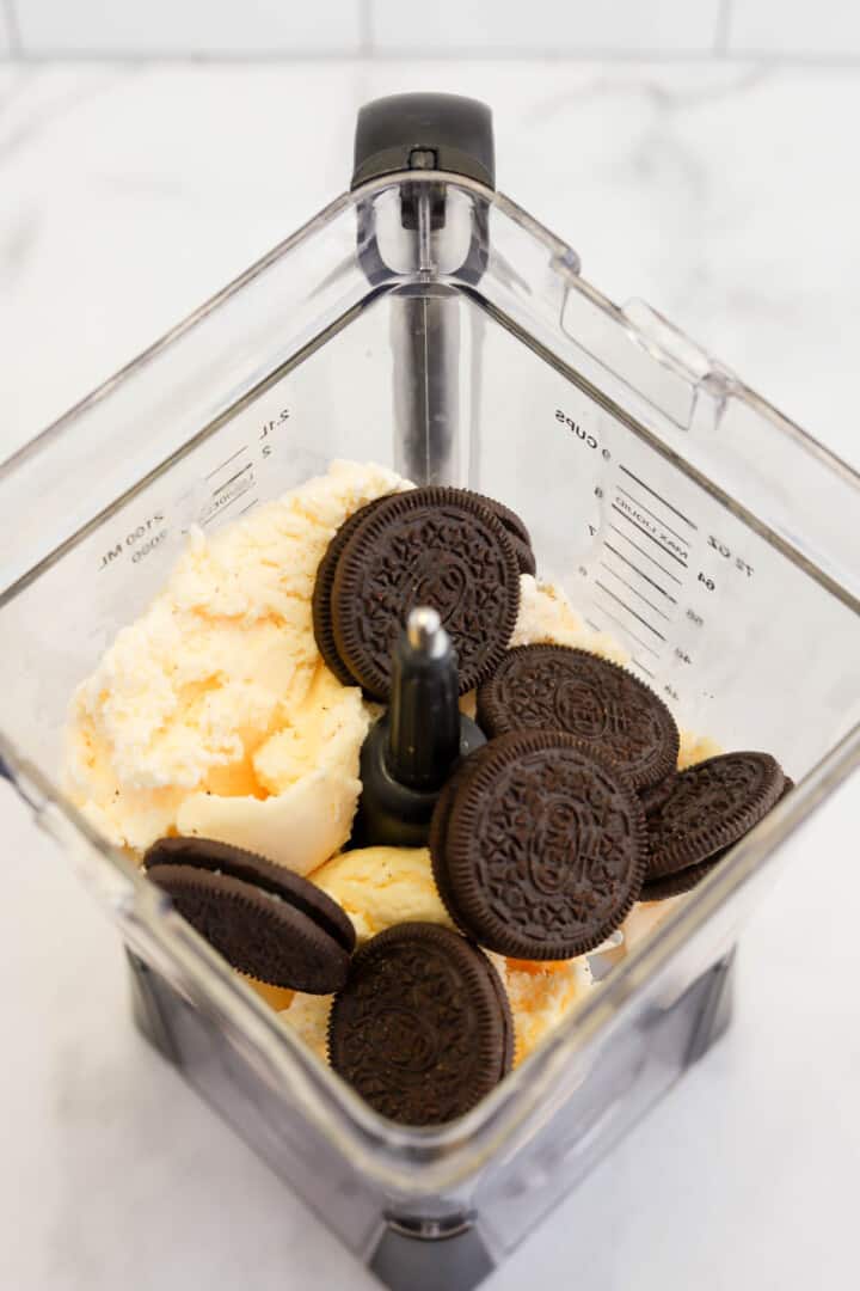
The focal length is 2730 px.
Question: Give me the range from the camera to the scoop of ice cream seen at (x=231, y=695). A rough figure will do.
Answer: The camera is 22 inches from the scoop of ice cream seen at (x=231, y=695).

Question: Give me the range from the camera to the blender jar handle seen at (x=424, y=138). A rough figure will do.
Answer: The camera is 23 inches from the blender jar handle seen at (x=424, y=138).

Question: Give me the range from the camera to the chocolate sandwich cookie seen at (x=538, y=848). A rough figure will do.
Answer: The camera is 21 inches from the chocolate sandwich cookie seen at (x=538, y=848).

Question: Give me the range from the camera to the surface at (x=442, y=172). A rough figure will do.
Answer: The camera is 23 inches from the surface at (x=442, y=172).

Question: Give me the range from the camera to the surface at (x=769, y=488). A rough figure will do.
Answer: The camera is 23 inches from the surface at (x=769, y=488).

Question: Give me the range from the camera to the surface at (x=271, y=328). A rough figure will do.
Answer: The camera is 23 inches from the surface at (x=271, y=328).

